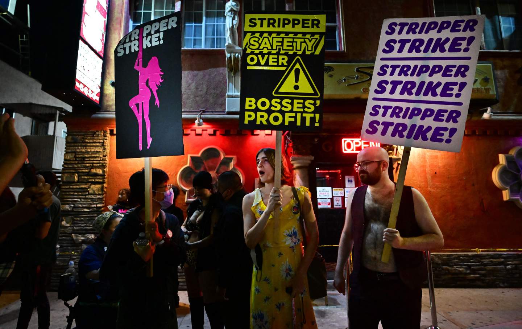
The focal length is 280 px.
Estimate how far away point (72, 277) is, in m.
2.852
